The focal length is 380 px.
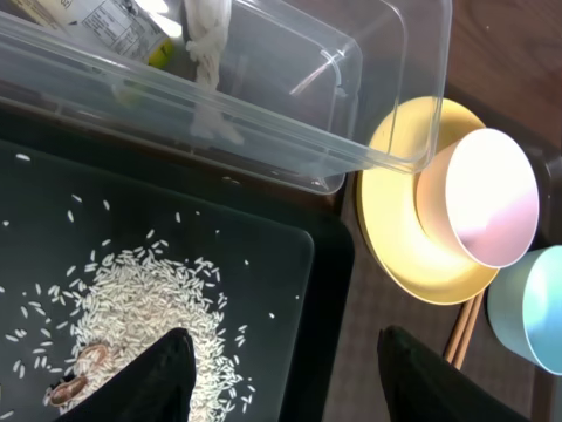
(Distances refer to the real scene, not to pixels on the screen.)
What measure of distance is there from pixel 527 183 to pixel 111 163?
0.348 metres

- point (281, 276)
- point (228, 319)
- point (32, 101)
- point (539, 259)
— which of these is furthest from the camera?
point (539, 259)

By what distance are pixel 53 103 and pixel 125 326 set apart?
14.1cm

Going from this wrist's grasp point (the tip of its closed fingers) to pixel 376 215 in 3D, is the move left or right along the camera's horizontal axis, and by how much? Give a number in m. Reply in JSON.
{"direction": "right", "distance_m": 0.079}

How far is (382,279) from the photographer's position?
0.325 meters

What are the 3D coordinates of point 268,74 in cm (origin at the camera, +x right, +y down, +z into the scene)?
(-0.9, -10.5, 29.3)

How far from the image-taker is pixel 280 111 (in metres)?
0.294

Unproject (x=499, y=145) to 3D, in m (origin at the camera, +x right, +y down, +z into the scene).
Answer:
(0.198, -0.059, 0.341)

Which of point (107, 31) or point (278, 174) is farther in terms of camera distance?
point (278, 174)

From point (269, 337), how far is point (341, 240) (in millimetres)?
88

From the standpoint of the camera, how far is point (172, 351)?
0.261 ft

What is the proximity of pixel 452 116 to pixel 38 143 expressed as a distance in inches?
13.01

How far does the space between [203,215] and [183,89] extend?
115 mm

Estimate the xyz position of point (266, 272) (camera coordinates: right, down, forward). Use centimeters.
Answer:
(-1.1, 4.5, 28.2)

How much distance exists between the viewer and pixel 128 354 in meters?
0.236

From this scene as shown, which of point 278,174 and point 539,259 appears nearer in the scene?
point 278,174

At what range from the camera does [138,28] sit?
233 mm

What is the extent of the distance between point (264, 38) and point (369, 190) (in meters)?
0.145

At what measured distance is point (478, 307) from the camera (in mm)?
367

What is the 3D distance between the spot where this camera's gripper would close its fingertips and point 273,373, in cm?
20.2

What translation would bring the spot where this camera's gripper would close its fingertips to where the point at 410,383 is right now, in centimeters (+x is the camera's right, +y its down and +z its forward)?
(2.5, 0.0, -2.2)

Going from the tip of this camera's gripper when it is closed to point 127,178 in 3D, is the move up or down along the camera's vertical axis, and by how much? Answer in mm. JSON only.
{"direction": "up", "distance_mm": 55}

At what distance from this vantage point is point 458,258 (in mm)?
344

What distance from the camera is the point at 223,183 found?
253mm

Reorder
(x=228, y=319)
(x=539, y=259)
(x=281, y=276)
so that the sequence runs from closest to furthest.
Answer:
1. (x=228, y=319)
2. (x=281, y=276)
3. (x=539, y=259)

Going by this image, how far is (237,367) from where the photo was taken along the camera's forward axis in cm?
26.7

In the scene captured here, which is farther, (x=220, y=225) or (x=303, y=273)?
(x=303, y=273)
